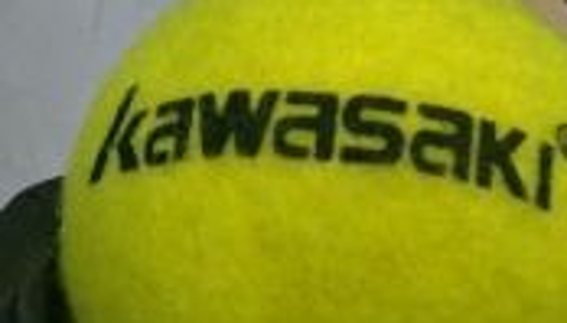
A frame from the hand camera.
The depth of the spot at x=311, y=96 is 0.062 metres.
Of the spot at x=275, y=220 and the spot at x=148, y=4, the lower depth value goes to the spot at x=275, y=220.
The spot at x=294, y=37 is at a depth of 0.065 metres.
The distance between the lens and the spot at x=441, y=158 is 0.060 metres.
The Euclidean distance from the spot at x=441, y=158 to the spot at x=275, y=220 measures 0.015 metres.
The spot at x=532, y=102 appears at a camera distance of 0.065 metres.
From the lens, the spot at x=249, y=230 is about 0.061 metres away.
The 3D distance between the spot at x=294, y=37 and the spot at x=249, y=230 comes to 0.018 metres.
